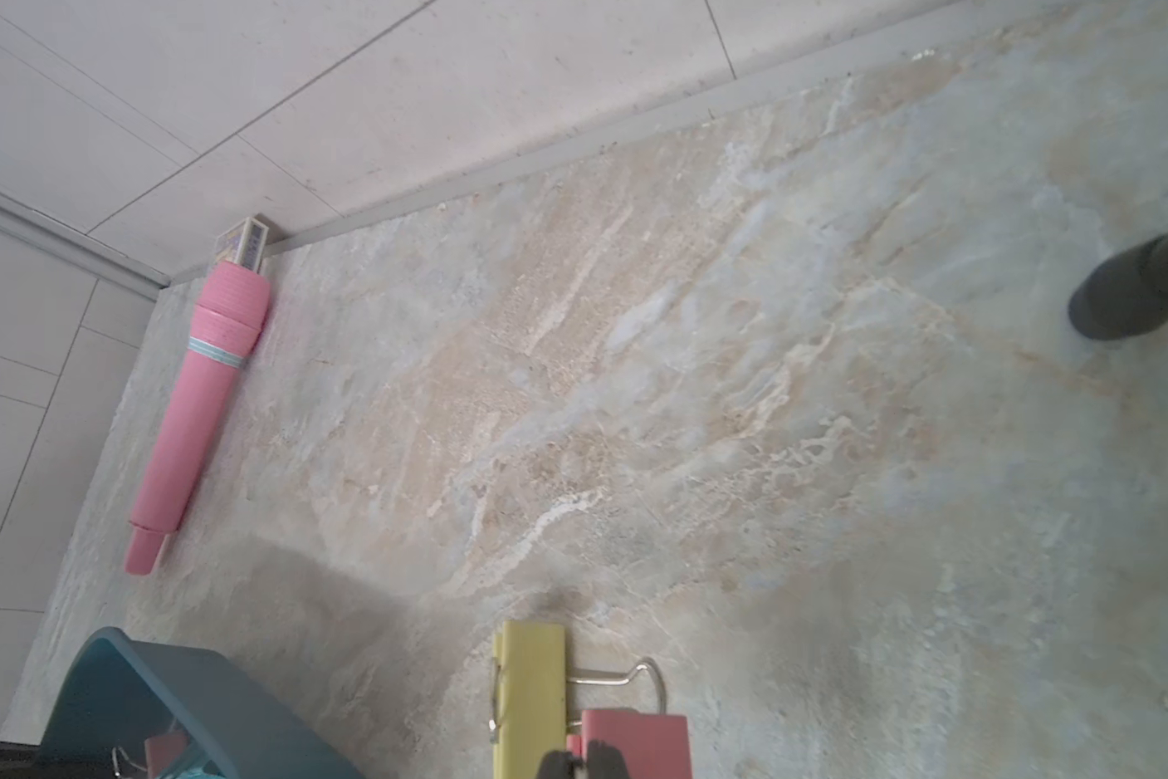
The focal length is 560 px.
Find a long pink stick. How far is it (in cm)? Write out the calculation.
Location: (233, 301)
Endpoints: (148, 572), (244, 268)
Size in the image = √((244 − 148)² + (572 − 268)²) = 319 px
True size ≈ 23.4 cm
Depth = focal length × true size ÷ size in the image = 560 × 23.4 ÷ 319 = 41.1 cm
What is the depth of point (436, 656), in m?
0.252
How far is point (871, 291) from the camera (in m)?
0.183
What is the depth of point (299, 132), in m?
0.386
